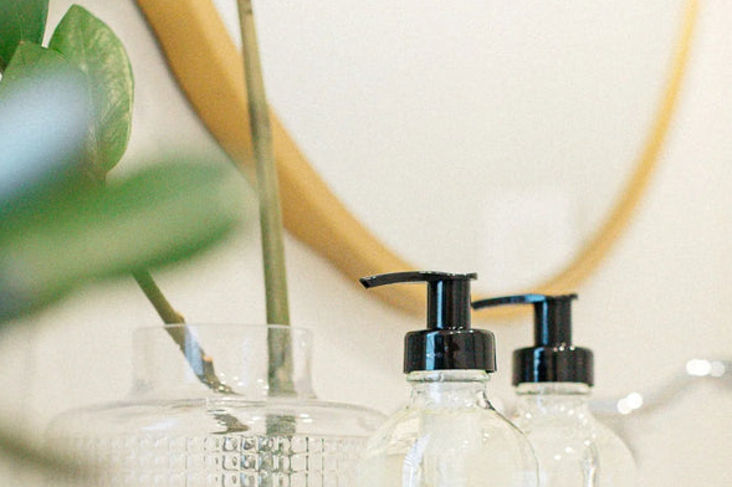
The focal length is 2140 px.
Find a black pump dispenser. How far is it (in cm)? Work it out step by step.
Position in the image: (444, 324)
Edges: (407, 271), (479, 370)
Size in pixels = √((479 - 407)² + (370 - 271)²) = 122 px
Physical size ≈ 4.6 cm
Depth = focal length × physical size / size in pixels = 2140 × 4.6 / 122 = 80.7 cm
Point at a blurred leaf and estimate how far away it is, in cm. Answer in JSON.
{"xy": [40, 259], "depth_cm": 37.6}
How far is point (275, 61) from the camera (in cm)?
105.9
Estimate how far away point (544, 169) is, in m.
1.354
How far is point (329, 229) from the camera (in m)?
1.071
